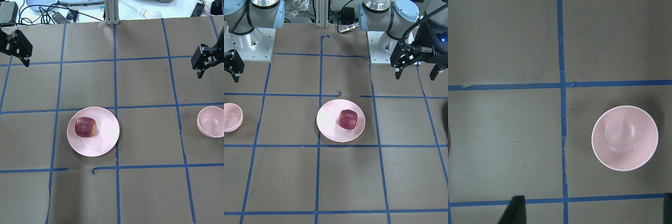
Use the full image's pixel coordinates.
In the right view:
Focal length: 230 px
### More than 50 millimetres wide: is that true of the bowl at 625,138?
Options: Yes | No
Yes

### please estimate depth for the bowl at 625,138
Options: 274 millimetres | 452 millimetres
452 millimetres

